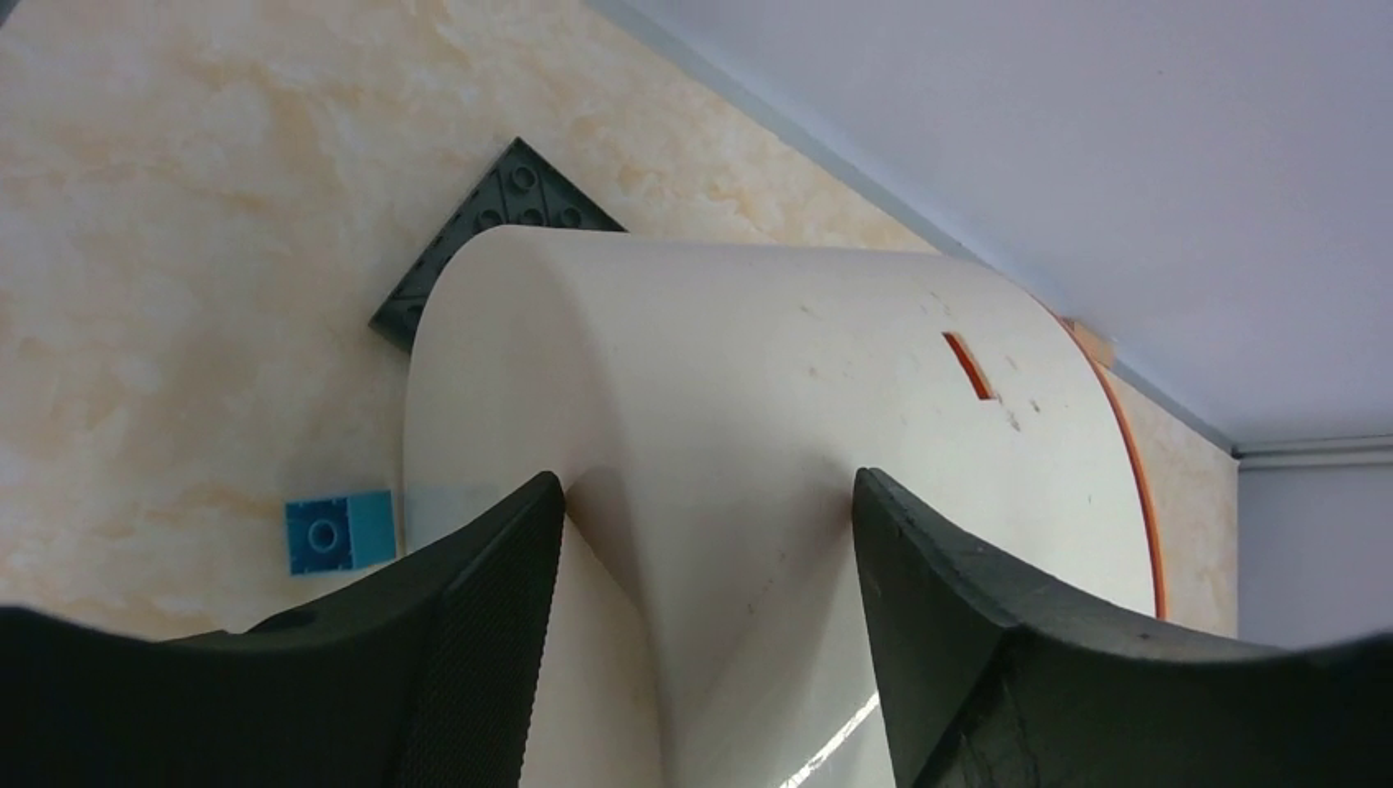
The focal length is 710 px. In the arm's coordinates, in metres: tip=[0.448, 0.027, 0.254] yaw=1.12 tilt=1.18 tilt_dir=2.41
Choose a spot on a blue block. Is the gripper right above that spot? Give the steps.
Blue block: pixel (340, 529)
Spot straight below the gripper: (708, 486)
Gap right in the image ≈ -0.044 m
Gap up in the image ≈ -0.005 m
Image right, in the arm's axes = (cos(yaw), sin(yaw)) = (cos(1.12), sin(1.12)) = (0.436, 0.900)
Image up, in the arm's axes = (-sin(yaw), cos(yaw)) = (-0.900, 0.436)
Move = gap right * image right + gap up * image up = -0.044 * (0.436, 0.900) + (-0.005) * (-0.900, 0.436) = (-0.015, -0.042) m
Goal = tip + move = (0.448, 0.027) + (-0.015, -0.042) = (0.433, -0.015) m
Distance to move = sqrt((-0.015)^2 + (-0.042)^2) = 0.045 m
Lined up (within 0.02 m)? 0.045 >= 0.02, so no
